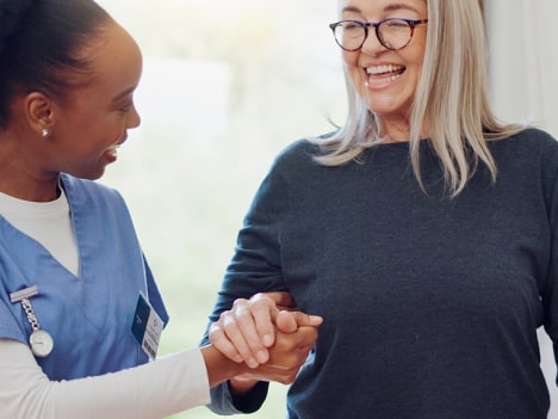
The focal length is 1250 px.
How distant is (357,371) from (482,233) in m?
0.25

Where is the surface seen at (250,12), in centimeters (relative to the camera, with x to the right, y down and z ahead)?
(-17, -120, 766)

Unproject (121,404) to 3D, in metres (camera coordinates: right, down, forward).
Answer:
(-0.18, 0.22, 1.38)

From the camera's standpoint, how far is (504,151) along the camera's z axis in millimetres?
1748

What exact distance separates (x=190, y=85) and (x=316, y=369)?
5.52 metres

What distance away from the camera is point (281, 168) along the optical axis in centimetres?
180

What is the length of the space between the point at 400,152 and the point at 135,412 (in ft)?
1.94

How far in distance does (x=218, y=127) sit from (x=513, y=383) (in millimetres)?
6111

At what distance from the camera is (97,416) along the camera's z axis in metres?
1.37

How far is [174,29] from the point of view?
301 inches

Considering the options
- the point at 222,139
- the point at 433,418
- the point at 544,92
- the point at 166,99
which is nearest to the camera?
the point at 433,418

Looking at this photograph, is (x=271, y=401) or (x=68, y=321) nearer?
(x=68, y=321)

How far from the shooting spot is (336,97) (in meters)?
7.17

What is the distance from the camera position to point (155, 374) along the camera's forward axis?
55.6 inches

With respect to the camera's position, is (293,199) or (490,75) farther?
(490,75)

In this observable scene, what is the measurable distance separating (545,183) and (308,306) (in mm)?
367

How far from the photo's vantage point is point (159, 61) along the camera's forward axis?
606cm

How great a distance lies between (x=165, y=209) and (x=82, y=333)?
6416 mm

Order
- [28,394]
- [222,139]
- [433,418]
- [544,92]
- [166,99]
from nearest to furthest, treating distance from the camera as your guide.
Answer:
[28,394]
[433,418]
[544,92]
[166,99]
[222,139]

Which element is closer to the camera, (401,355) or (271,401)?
(401,355)

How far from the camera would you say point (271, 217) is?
179cm

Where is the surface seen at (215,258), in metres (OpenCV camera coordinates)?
(-0.42, 0.32, 8.12)

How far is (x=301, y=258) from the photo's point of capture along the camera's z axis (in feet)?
5.67
